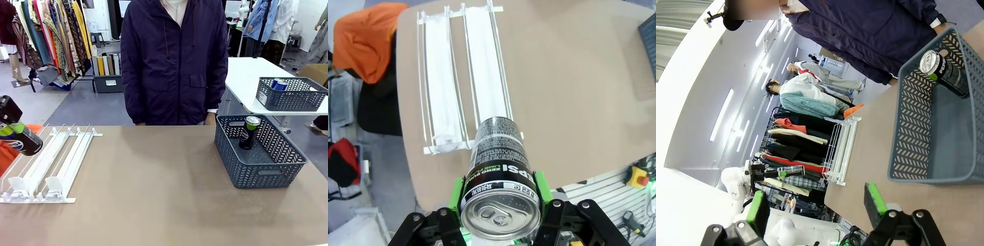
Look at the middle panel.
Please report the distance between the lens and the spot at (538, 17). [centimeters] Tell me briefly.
46.3 cm from the camera.
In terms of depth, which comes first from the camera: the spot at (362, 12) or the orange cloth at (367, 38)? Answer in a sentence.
The nearer one is the spot at (362, 12).
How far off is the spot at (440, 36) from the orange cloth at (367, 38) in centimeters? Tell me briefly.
About 55.5 cm apart.
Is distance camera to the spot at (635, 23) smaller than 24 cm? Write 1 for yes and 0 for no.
0
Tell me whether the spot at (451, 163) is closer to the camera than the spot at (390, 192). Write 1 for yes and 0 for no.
1
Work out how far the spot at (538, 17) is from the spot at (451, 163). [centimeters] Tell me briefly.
46.7 cm or so.
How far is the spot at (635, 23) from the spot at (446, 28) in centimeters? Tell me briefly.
Close to 68.1 cm.
